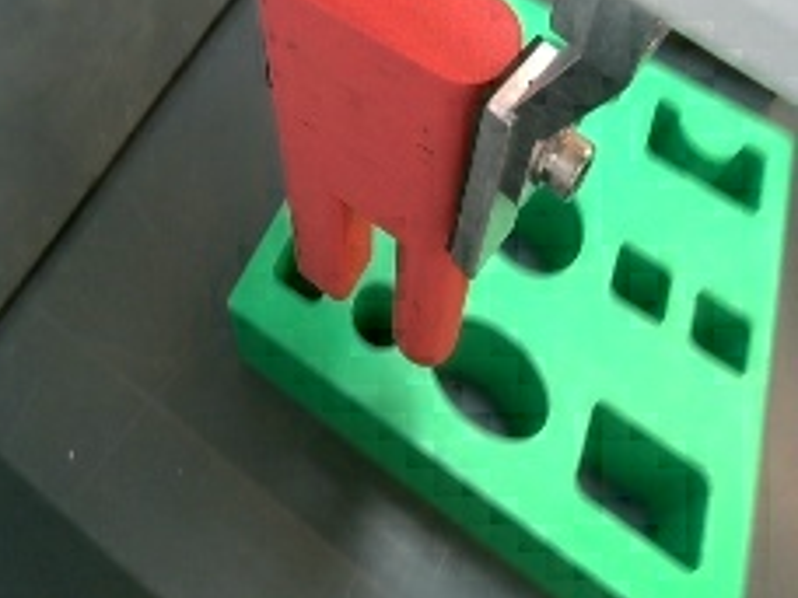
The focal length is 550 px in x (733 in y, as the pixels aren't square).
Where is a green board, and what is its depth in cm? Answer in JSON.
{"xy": [593, 421], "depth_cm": 25.4}
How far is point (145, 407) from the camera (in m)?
0.283
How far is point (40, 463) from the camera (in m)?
0.269
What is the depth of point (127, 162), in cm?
34.4
